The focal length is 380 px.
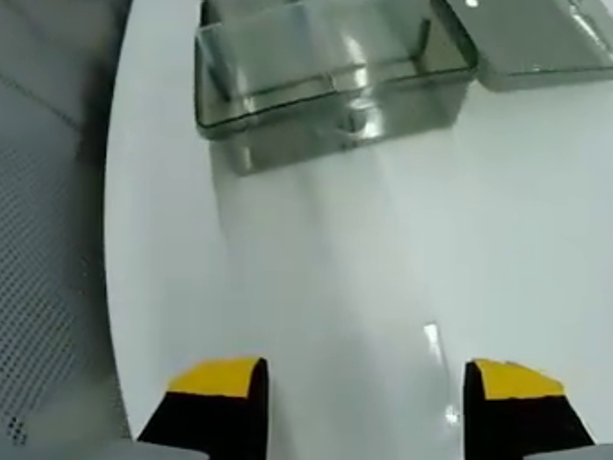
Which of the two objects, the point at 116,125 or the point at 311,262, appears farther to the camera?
the point at 116,125

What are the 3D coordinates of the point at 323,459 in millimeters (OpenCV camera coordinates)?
(3, 94, 137)

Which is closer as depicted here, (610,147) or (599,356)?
(599,356)

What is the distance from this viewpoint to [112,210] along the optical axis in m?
0.190

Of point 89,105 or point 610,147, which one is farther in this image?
point 89,105

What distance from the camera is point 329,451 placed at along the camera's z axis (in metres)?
0.137

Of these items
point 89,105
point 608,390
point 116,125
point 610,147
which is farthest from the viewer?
point 89,105

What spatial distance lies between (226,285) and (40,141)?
0.154 m

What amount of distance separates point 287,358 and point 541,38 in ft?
0.654

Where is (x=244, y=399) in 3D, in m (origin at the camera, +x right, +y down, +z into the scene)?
(-0.017, 0.042, 0.088)

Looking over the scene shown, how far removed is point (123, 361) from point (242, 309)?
6.9cm

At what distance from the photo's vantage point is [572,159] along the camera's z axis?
0.514 feet

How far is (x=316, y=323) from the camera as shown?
0.509ft

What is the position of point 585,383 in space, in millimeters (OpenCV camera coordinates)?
(117, 72, 124)

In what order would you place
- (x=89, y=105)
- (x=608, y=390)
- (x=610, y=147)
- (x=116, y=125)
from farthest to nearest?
(x=89, y=105) → (x=116, y=125) → (x=610, y=147) → (x=608, y=390)

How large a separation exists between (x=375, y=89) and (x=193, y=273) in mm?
113

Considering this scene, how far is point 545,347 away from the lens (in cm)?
13.4

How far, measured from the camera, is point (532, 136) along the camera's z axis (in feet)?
0.540

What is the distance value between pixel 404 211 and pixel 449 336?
0.190ft

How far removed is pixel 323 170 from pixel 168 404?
12.5 centimetres

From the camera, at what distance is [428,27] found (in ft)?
0.545

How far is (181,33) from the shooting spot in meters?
0.228

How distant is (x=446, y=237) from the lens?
15.7cm
